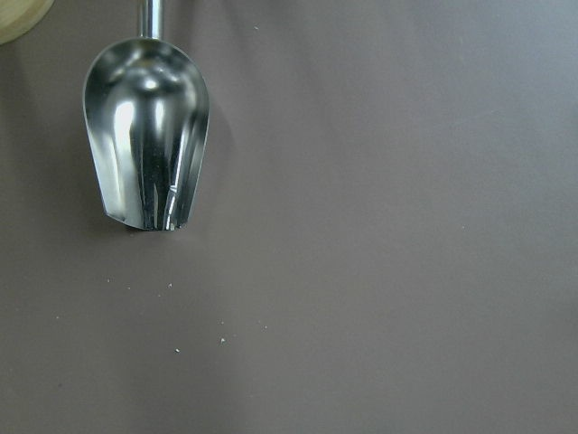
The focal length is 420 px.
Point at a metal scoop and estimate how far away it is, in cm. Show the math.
Location: (145, 89)
Opposite edges: (85, 115), (208, 115)
Size in the image = 208 - 85 = 123 px
Actual size ≈ 9.2 cm
Distance from the camera = focal length * actual size / size in the image = 420 * 9.2 / 123 = 31.4 cm
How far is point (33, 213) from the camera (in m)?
0.357
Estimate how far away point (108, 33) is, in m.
0.354
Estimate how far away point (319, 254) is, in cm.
35.0
